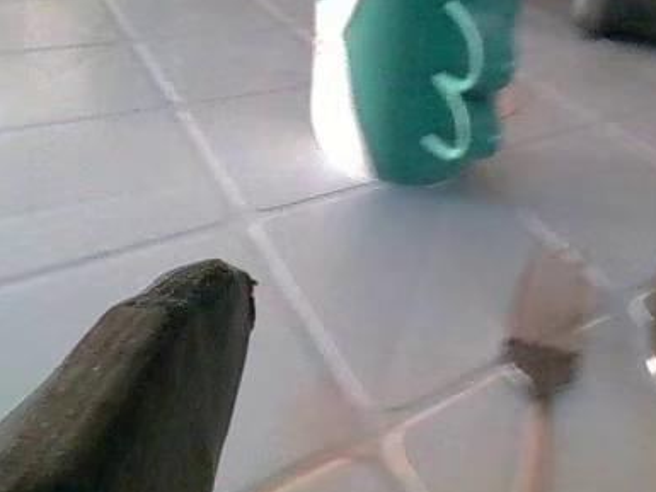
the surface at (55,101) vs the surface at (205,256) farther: The surface at (55,101).
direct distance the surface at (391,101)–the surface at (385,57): 1.8 cm.
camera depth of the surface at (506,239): 26.8 cm.
